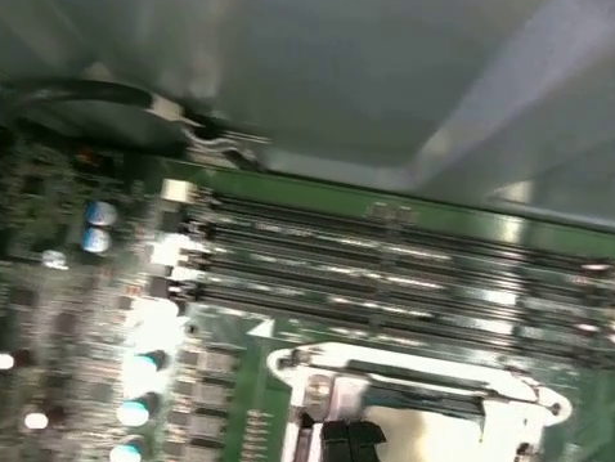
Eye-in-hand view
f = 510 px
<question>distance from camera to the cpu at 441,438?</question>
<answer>Around 0.162 meters.</answer>
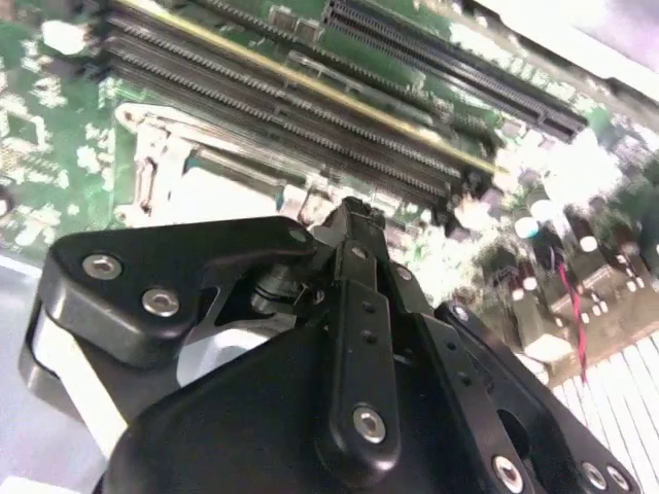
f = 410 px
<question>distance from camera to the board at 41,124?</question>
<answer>Around 0.168 meters.</answer>
